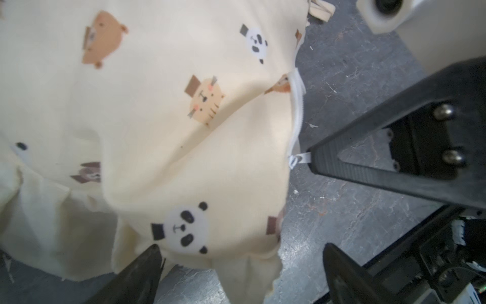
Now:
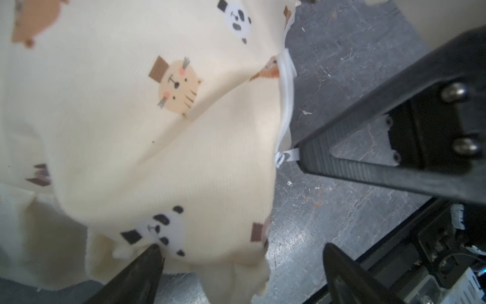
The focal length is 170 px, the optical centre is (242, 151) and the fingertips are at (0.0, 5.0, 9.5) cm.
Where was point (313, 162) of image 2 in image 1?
[323, 164]
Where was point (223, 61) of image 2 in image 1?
[243, 79]
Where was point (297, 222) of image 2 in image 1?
[302, 229]
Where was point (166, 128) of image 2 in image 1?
[192, 135]
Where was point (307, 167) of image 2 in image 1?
[317, 169]
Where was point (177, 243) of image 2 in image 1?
[199, 237]
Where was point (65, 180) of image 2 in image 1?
[113, 175]
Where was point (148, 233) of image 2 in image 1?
[172, 231]
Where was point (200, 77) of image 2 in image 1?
[224, 92]
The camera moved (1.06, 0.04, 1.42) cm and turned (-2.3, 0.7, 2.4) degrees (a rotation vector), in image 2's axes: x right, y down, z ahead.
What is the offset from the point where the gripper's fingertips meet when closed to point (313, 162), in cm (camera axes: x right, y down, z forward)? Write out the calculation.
Match in image 1: (323, 164)
Lens distortion: small
Without the rotation = (323, 164) rotated by (2.3, -0.7, -2.4) degrees = (321, 154)
Disparity in x = 321 - 313 = 8 px, too small to triangulate
Depth ≈ 9.0 cm
Right of the camera = (x - centre x) · depth / focal length = (313 - 242) · 9.0 / 170 = 3.8 cm
Down from the camera = (y - centre y) · depth / focal length = (162 - 151) · 9.0 / 170 = 0.6 cm
From the fingertips = (right, down, depth) - fingertips = (3.8, 0.6, 9.0) - (0.0, 5.0, 9.5) = (3.8, -4.4, -0.5) cm
Would the fingertips close on that exact spot? no
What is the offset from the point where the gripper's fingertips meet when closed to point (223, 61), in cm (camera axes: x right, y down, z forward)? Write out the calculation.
Match in image 1: (243, 79)
Lens distortion: small
Without the rotation = (243, 79) rotated by (2.3, -0.7, -2.4) degrees = (238, 71)
Disparity in x = 238 - 223 = 15 px
Pixels from centre = 238 - 242 = -4 px
Depth = (focal length · move right - pixels from centre · move ahead) / disparity = (170 · 1.06 - (-4) · 1.42) / 15 = (180.2 - (-5.68)) / 15 = 185.88 / 15 = 12.4 cm
Right of the camera ≈ -1.4 cm
Down from the camera ≈ -6.1 cm
From the fingertips = (right, down, depth) - fingertips = (-1.4, -6.1, 12.4) - (0.0, 5.0, 9.5) = (-1.4, -11.1, 2.9) cm
Would the fingertips close on that exact spot? no
